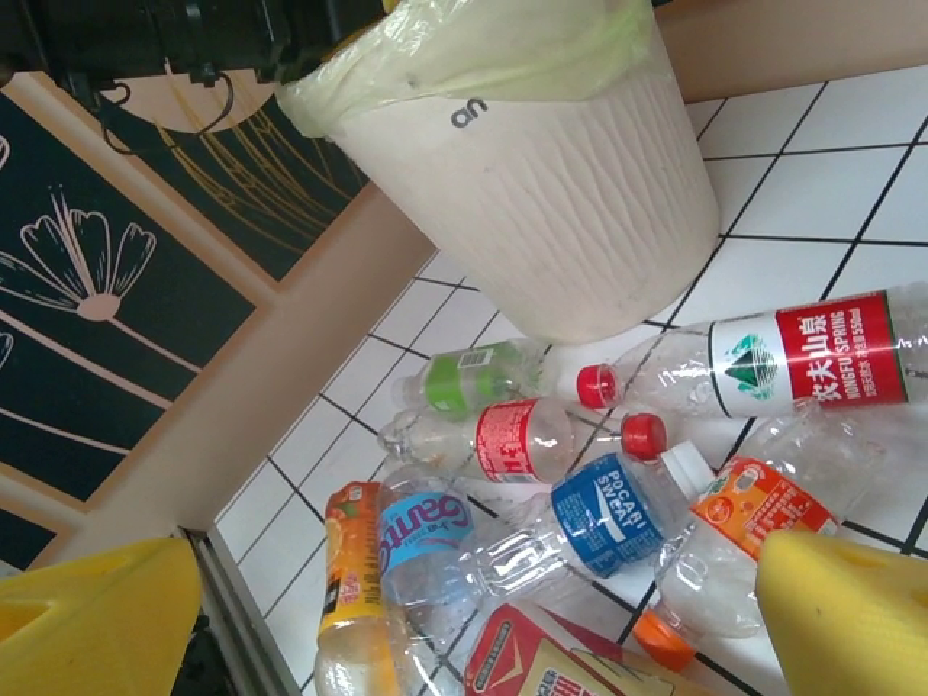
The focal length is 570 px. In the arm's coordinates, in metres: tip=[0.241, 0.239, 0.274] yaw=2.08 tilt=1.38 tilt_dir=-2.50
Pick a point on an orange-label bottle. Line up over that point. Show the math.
Orange-label bottle: pixel (353, 573)
Where the gripper would land: below the picture
Offset right in the picture ≈ -0.237 m
Offset up in the picture ≈ 0.166 m
Picture right, in the arm's axes = (cos(yaw), sin(yaw)) = (cos(2.08), sin(2.08)) = (-0.487, 0.873)
Picture up, in the arm's axes = (-sin(yaw), cos(yaw)) = (-0.873, -0.487)
Move = offset right × picture right + offset up × picture up = -0.237 × (-0.487, 0.873) + 0.166 × (-0.873, -0.487) = (-0.029, -0.288) m
New position = tip + move = (0.241, 0.239) + (-0.029, -0.288) = (0.212, -0.049) m
Length of the move = √((-0.029)² + (-0.288)²) = 0.289 m
Lined up to begin with (within 0.02 m)? 0.289 ≥ 0.02, so no
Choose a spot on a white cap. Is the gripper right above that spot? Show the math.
White cap: pixel (685, 463)
Where the gripper would land: below the picture
Offset right in the picture ≈ 0.006 m
Offset up in the picture ≈ 0.162 m
Picture right, in the arm's axes = (cos(yaw), sin(yaw)) = (cos(2.08), sin(2.08)) = (-0.487, 0.873)
Picture up, in the arm's axes = (-sin(yaw), cos(yaw)) = (-0.873, -0.487)
Move = offset right × picture right + offset up × picture up = 0.006 × (-0.487, 0.873) + 0.162 × (-0.873, -0.487) = (-0.144, -0.074) m
New position = tip + move = (0.241, 0.239) + (-0.144, -0.074) = (0.097, 0.165) m
Length of the move = √((-0.144)² + (-0.074)²) = 0.162 m
Lined up (within 0.02 m)? 0.162 ≥ 0.02, so no
